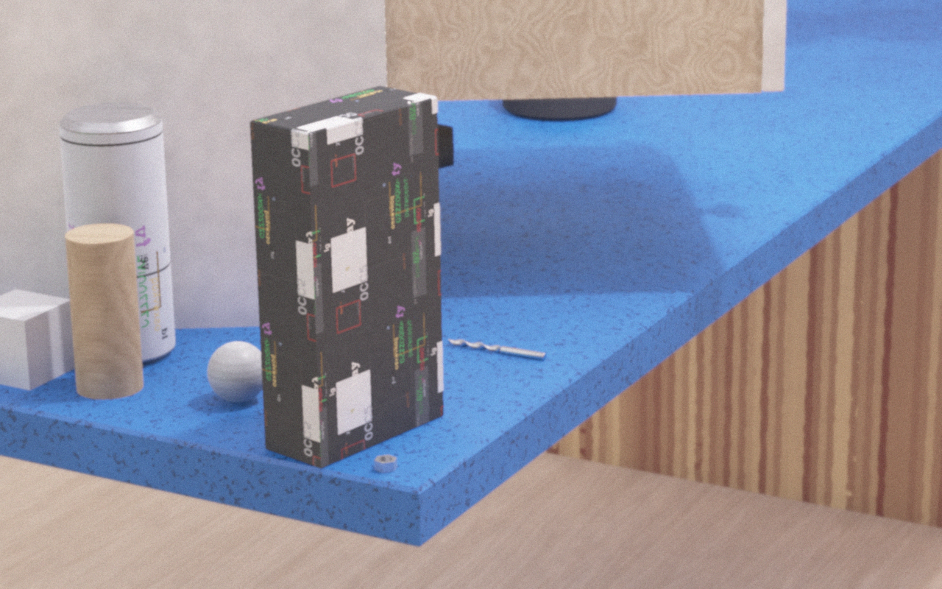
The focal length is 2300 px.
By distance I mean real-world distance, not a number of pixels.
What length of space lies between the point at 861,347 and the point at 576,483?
365 millimetres

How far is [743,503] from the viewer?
2.53m

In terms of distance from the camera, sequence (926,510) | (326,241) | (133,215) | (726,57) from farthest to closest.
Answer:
(926,510) > (726,57) > (133,215) > (326,241)

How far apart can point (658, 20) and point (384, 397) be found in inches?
11.45

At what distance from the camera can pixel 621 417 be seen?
2.61 m

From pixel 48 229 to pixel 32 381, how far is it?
0.10m

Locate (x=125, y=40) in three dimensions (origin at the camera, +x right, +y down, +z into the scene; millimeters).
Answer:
(-184, -136, 1229)

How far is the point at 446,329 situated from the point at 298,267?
223mm

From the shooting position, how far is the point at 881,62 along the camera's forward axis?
1.87 meters

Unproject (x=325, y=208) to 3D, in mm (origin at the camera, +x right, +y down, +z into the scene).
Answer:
(-67, -39, 1054)

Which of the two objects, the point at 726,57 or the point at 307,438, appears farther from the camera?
the point at 726,57

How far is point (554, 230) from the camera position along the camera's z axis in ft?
4.75

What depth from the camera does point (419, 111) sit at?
1090mm

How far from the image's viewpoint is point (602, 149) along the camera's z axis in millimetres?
1631

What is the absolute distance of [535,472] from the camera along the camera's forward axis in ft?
8.61

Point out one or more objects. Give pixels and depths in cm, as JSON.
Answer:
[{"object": "box", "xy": [348, 272], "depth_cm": 107.5}, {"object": "cube", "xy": [34, 339], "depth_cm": 119.1}]

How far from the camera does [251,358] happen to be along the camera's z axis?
1.16m

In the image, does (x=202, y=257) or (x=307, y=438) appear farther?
(x=202, y=257)
